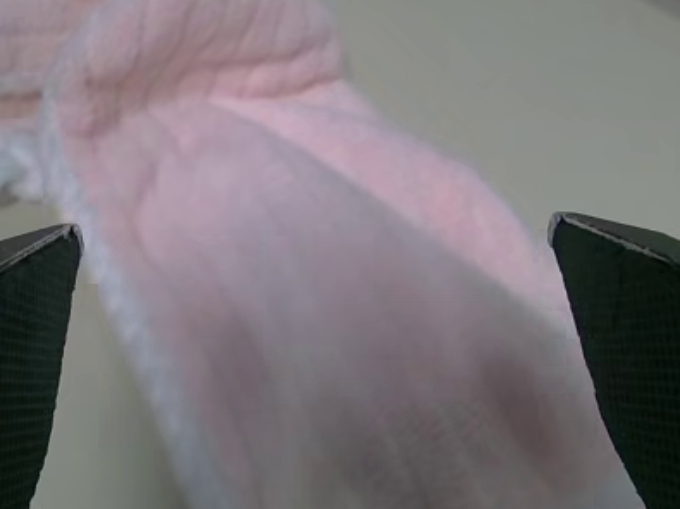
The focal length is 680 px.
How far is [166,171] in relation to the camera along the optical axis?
0.652ft

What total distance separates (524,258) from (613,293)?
125 mm

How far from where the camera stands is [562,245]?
10.7cm

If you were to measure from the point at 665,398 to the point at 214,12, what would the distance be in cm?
17.6

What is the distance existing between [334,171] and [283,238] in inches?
1.49

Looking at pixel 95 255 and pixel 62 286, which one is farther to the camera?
pixel 95 255

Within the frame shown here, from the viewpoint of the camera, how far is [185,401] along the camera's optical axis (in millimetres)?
157

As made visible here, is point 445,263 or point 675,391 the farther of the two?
point 445,263

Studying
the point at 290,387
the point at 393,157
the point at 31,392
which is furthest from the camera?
the point at 393,157

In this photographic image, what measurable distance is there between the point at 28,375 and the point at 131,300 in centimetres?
9.4

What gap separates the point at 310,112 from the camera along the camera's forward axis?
23.7 cm

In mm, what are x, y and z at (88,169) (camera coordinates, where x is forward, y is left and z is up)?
(192, 74, 25)

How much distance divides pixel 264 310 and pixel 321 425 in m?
0.034

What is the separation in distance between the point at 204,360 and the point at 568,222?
0.095m

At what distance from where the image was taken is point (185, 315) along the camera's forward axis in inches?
6.78

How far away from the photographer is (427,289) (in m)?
0.198

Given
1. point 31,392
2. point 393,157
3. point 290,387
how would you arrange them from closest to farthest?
1. point 31,392
2. point 290,387
3. point 393,157

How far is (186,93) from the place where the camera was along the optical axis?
0.726 feet

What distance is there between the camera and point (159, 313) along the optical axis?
17.0cm

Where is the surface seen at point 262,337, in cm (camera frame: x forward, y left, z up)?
(17.3, 2.0, -2.1)

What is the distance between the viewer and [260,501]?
0.147 meters

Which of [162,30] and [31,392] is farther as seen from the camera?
[162,30]

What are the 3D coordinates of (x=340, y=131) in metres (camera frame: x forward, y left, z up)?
(0.234, 0.000, 0.043)
